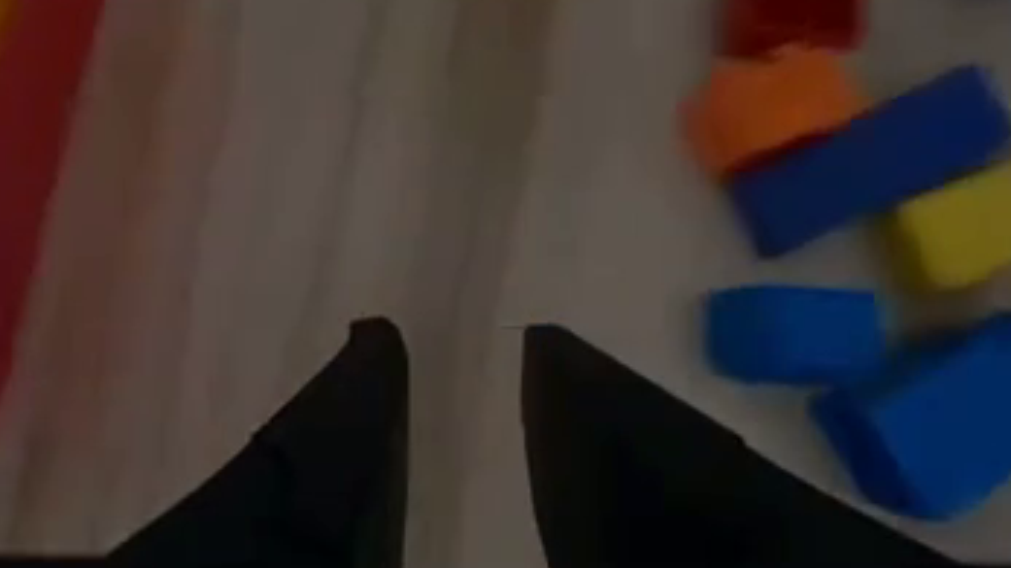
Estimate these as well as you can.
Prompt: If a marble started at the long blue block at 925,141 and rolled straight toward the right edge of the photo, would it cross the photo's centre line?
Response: no

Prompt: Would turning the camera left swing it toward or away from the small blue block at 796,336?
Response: away from

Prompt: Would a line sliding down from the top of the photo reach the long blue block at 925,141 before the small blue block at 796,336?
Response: yes

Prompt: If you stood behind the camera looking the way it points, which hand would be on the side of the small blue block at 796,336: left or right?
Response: right

